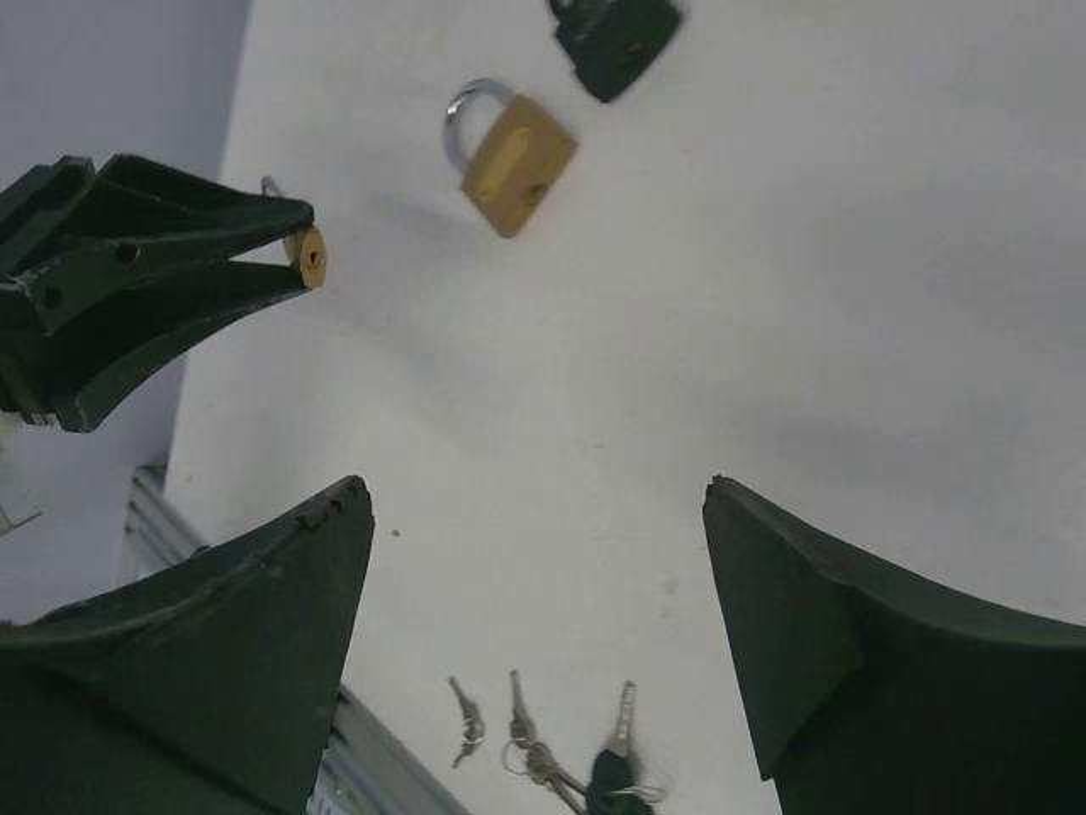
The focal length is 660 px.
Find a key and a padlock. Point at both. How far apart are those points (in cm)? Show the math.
Key: pixel (472, 720), depth ≈ 41.2 cm
Padlock: pixel (526, 151), depth ≈ 37.0 cm
Gap in the image plane ≈ 34.1 cm
Depth gap = 41.2 − 37.0 = 4.2 cm
Total distance = √(gap in the image plane² + depth gap²) = √(34.1² + 4.2²) = 34.4 cm
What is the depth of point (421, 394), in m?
0.44
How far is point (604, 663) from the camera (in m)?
0.35
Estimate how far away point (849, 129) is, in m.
0.28
